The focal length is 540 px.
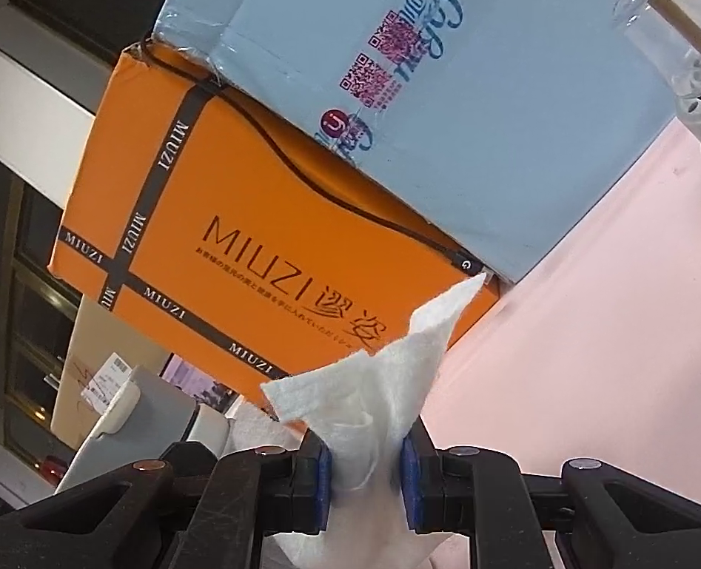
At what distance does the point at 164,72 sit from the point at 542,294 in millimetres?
263

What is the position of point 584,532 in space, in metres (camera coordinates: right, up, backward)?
(0.034, -0.037, -0.071)

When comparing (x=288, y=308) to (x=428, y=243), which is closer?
(x=428, y=243)

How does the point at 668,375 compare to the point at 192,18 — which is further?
the point at 192,18

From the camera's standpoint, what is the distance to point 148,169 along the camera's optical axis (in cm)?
35.1

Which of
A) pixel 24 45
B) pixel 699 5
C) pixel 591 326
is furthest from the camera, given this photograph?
pixel 24 45

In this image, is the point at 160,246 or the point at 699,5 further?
the point at 160,246

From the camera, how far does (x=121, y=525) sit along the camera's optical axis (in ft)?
0.219

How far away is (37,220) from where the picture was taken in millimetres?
2898

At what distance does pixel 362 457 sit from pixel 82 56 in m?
2.538

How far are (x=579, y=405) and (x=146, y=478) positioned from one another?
0.177 m

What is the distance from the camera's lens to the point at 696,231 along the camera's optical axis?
0.637ft

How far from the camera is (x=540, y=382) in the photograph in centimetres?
24.4

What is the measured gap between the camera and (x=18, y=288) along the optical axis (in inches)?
127.58

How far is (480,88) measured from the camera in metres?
0.285

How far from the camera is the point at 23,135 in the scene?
1997 mm

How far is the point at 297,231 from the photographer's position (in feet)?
1.172

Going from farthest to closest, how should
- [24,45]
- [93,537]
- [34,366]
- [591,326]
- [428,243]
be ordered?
[34,366] > [24,45] > [428,243] > [591,326] > [93,537]

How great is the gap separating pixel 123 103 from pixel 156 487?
314mm

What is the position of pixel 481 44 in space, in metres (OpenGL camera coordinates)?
(0.070, 0.130, -0.273)

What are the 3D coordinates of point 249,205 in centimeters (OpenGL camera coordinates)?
(-6.5, 5.1, -35.3)

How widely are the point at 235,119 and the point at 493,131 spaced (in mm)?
154

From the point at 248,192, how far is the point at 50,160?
2.116 metres
